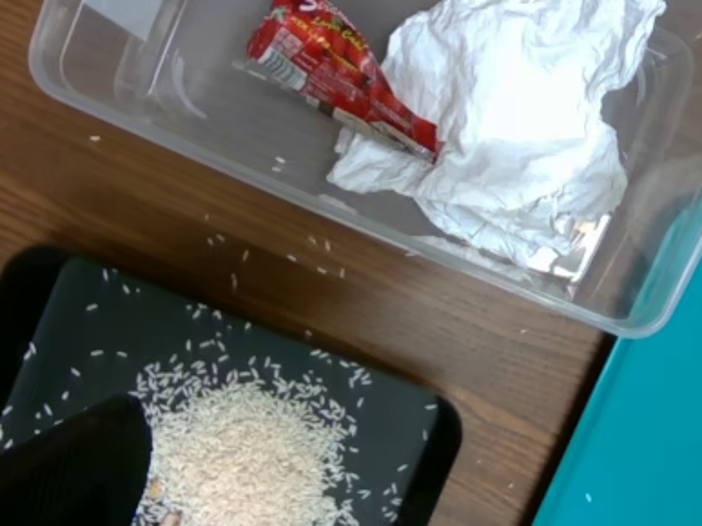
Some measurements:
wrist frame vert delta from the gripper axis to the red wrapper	10 mm up
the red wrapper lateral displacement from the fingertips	74 mm left
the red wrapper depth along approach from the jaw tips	282 mm
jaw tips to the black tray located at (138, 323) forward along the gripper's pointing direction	222 mm
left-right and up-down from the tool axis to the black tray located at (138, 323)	181 mm left / 143 mm down
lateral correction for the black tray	Left
